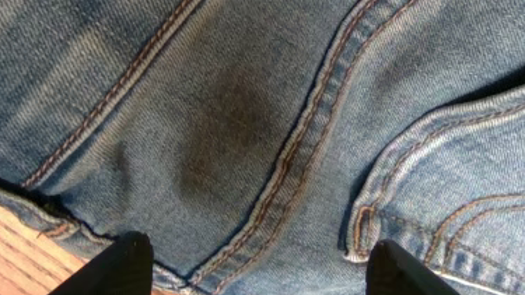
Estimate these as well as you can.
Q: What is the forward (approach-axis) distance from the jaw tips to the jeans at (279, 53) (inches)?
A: 2.3in
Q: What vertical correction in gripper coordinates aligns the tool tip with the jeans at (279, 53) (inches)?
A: up 0.9in
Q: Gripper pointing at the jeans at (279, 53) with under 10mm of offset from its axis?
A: no
